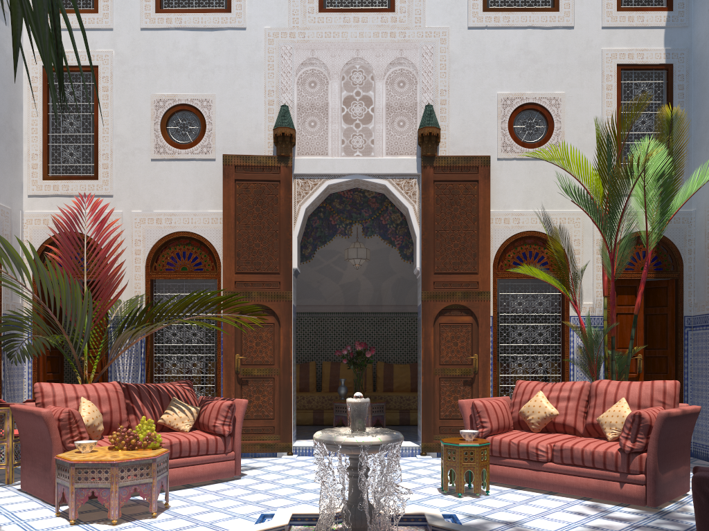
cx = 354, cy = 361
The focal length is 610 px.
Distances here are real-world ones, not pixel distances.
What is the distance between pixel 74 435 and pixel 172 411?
82 cm

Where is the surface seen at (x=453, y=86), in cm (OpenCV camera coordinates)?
(84, -233, 513)

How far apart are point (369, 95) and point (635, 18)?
233 cm

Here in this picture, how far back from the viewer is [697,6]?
5041mm

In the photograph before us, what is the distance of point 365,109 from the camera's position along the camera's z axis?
16.8 ft

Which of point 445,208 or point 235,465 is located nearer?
point 235,465

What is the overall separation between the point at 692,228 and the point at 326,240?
3.11 metres

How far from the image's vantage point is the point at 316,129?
513 centimetres

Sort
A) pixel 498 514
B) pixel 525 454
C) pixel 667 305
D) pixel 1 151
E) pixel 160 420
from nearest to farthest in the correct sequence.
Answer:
pixel 498 514 < pixel 525 454 < pixel 160 420 < pixel 1 151 < pixel 667 305

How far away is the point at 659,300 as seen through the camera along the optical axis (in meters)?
5.21

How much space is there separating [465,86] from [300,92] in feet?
4.57

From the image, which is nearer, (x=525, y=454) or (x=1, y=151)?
(x=525, y=454)

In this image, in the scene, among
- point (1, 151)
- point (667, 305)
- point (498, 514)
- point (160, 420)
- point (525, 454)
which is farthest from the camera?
point (667, 305)

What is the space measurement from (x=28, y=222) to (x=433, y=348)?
3593 mm

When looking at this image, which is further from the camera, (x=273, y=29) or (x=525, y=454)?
(x=273, y=29)

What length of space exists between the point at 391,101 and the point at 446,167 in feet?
2.43

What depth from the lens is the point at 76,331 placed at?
409 centimetres

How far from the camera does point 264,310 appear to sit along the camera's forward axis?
16.6ft

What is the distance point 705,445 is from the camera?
4.92 meters

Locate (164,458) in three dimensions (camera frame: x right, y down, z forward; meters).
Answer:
(-1.03, 0.53, 3.30)

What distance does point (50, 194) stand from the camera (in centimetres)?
514

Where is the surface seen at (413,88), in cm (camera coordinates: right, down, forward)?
(50, -230, 512)

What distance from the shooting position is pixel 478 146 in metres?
5.13
